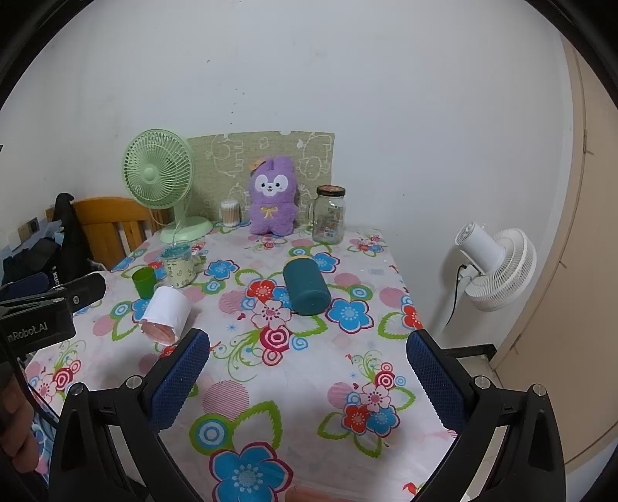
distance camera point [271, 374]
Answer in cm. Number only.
28.3

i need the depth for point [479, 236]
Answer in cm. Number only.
54.7

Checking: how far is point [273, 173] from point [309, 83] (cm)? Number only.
29.4

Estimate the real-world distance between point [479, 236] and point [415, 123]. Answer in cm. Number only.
38.1

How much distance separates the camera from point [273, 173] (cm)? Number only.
62.1

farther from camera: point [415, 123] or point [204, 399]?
point [415, 123]

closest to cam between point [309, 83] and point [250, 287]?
point [250, 287]

